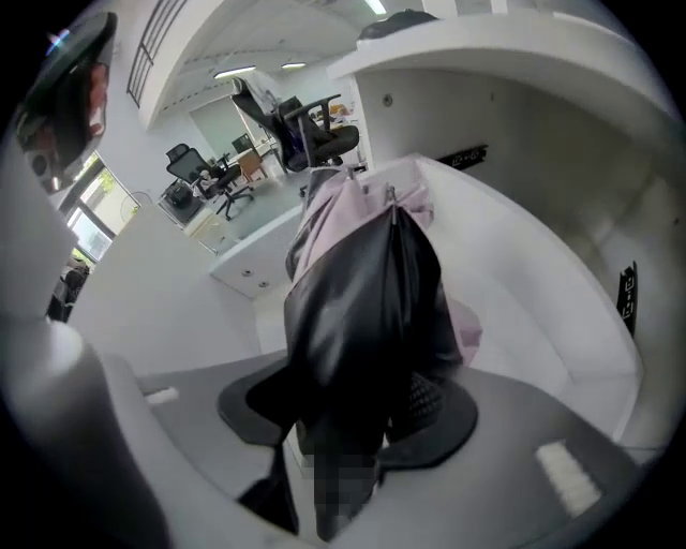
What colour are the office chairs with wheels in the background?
The office chairs are black.

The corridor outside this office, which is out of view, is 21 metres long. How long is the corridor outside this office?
21 metres

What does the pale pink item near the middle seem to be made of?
Some kind of fabric

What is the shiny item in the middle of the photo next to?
It is next to some pale pink fabric.

distance from camera to the point at (x=346, y=272) (cm)? Roughly is fine.
8

